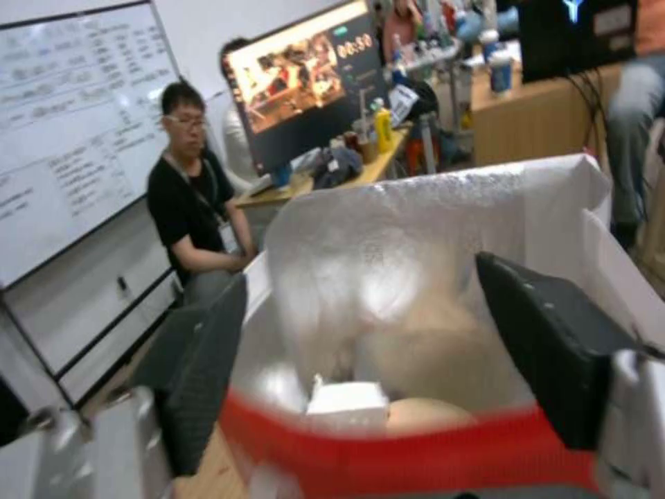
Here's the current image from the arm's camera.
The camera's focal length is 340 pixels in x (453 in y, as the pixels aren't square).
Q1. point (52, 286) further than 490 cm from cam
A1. no

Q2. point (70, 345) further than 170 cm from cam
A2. yes

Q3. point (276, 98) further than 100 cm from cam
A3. yes

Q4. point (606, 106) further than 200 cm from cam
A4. no

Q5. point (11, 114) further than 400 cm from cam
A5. no

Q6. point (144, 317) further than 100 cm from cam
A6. yes

